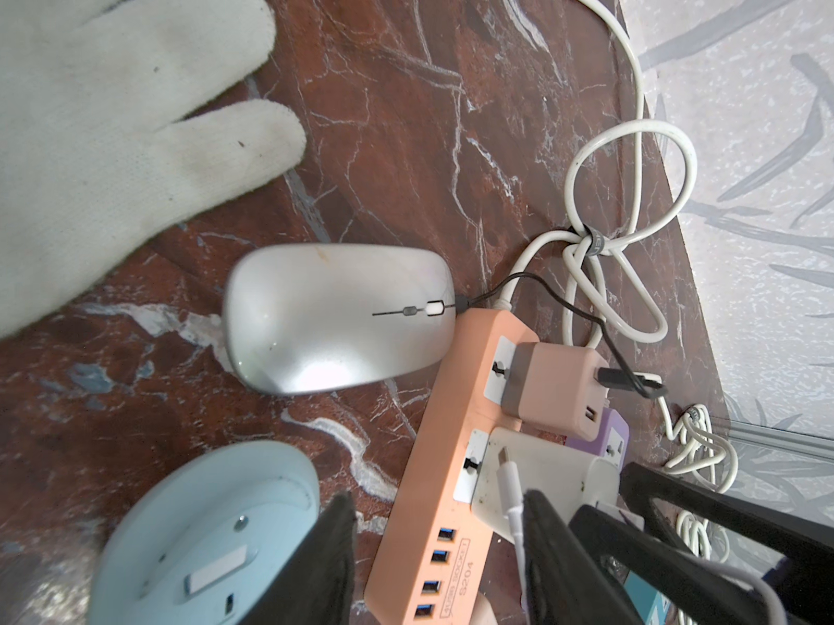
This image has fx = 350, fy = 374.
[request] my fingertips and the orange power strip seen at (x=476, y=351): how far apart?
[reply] Approximately 10.3 centimetres.
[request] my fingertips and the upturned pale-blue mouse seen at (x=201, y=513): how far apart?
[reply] Approximately 6.1 centimetres.
